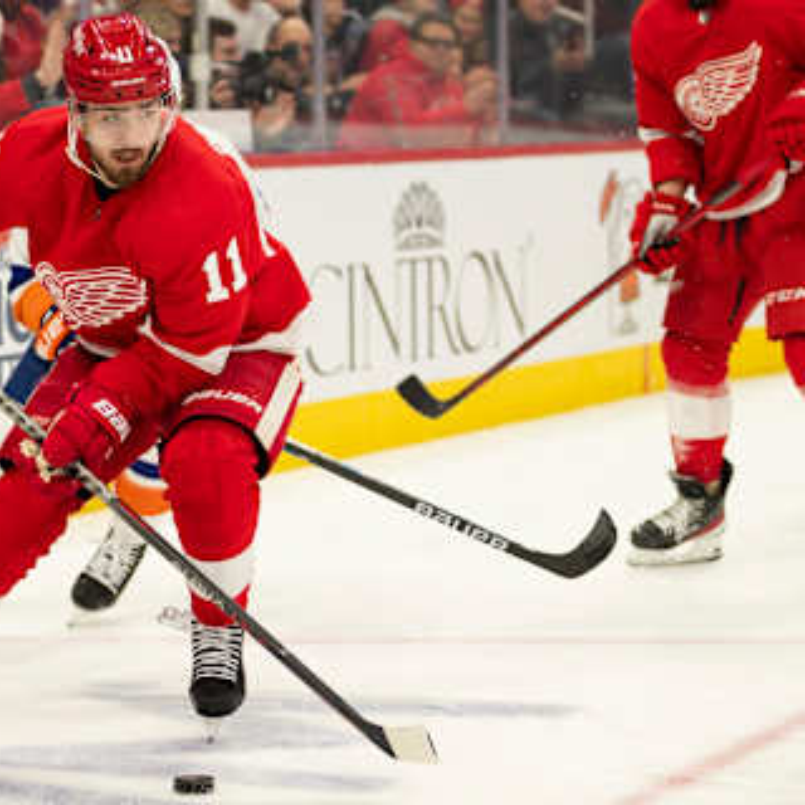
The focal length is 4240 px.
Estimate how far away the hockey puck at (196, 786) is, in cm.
584.8
